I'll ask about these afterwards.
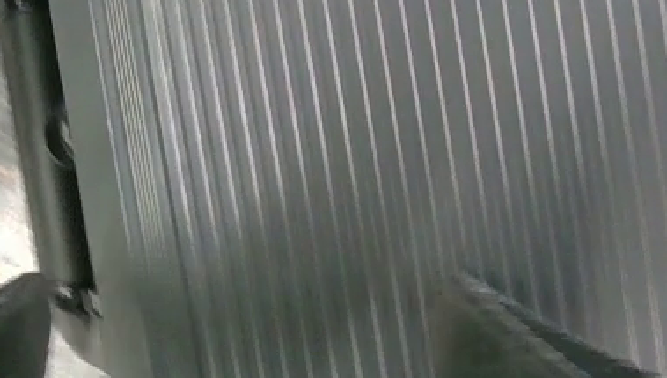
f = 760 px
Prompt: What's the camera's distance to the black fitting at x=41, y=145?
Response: 0.239 m.

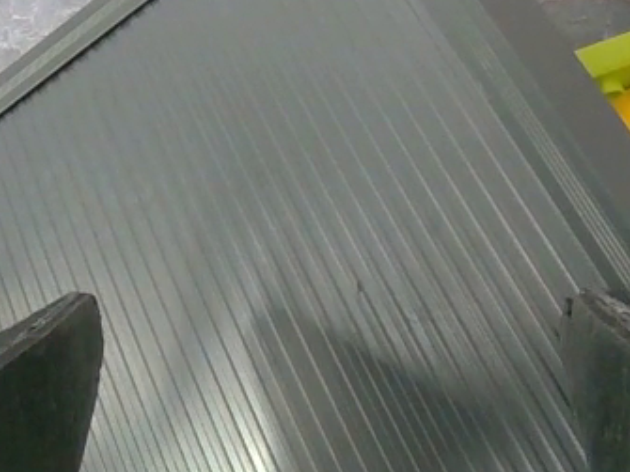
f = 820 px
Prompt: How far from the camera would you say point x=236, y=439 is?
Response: 0.177 m.

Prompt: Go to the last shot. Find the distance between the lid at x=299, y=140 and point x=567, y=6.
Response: 0.130 m.

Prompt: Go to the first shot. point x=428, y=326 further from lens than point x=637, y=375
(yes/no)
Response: Yes.

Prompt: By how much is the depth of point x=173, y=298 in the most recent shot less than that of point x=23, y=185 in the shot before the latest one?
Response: 0.066 m.

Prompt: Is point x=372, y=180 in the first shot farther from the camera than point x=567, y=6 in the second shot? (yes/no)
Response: No.

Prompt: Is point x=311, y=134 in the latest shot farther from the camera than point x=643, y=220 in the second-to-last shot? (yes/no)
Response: Yes.

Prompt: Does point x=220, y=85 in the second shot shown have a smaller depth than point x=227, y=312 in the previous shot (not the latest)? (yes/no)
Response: No.

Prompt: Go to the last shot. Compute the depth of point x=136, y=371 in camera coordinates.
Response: 0.190 m.

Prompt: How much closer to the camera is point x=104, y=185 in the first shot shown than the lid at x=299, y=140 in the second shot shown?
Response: 0.026 m.

